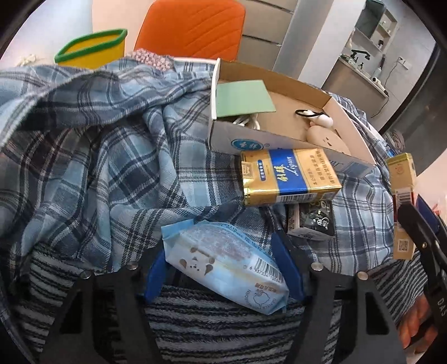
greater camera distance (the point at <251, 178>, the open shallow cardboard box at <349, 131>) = open shallow cardboard box at <349, 131>
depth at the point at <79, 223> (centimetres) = 10
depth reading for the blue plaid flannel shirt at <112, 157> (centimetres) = 14
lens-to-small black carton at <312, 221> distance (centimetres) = 13
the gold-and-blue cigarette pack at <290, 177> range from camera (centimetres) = 14
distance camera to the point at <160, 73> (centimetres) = 24
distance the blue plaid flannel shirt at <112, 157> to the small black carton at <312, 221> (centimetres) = 19
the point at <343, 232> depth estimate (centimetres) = 16
